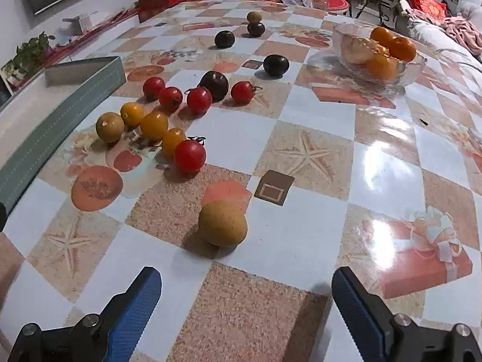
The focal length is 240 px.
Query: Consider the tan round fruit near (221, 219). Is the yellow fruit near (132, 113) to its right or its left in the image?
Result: left
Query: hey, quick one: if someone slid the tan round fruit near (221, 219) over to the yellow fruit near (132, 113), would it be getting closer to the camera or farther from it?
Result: farther
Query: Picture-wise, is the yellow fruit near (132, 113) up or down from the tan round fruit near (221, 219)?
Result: up
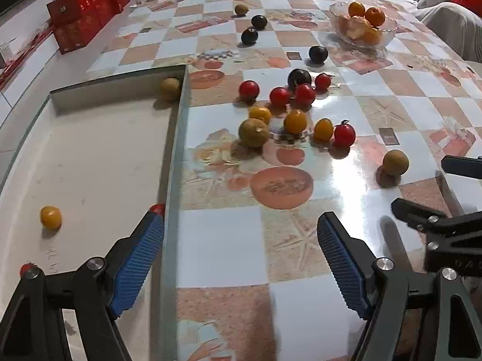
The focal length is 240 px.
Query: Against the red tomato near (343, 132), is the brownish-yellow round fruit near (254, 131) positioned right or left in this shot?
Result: left
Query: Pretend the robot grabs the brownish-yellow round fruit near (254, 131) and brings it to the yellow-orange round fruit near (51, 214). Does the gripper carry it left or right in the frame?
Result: left
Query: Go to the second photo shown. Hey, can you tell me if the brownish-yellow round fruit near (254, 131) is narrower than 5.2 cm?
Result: yes
